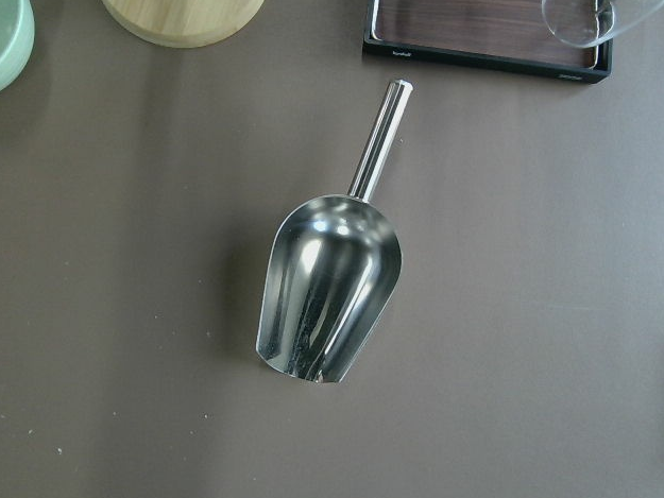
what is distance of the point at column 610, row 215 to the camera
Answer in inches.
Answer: about 16 inches
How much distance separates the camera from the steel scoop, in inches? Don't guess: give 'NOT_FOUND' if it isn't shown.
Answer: about 15 inches
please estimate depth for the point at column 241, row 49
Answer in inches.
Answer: about 16 inches
